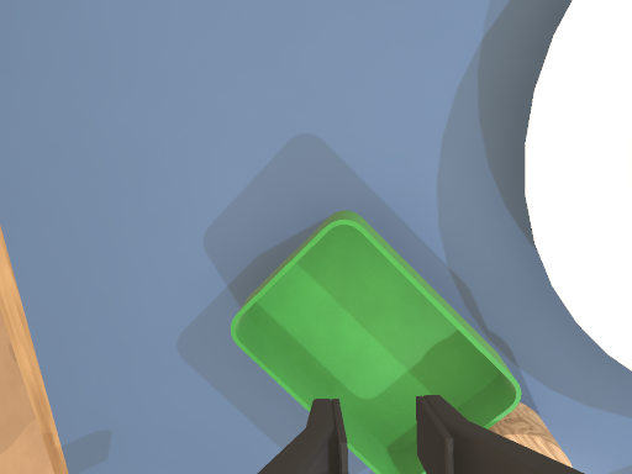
The tray @ 369,342 appears at a camera distance of 23.5 cm.
In this photo, of point 296,431 and point 217,99, the more distant one is point 296,431.
Comparing point 48,228 with point 485,29, the object at greater depth is point 48,228.
The distance between the lens and point 412,210 is 22.0 cm.
The depth at point 32,179 is 23.6 cm.
The distance of point 217,99 from point 32,179 is about 11.6 cm.
In this image, the depth of point 219,338 is roughly 24.6 cm.
From point 296,431 to the tray @ 369,342 it is 7.5 cm.
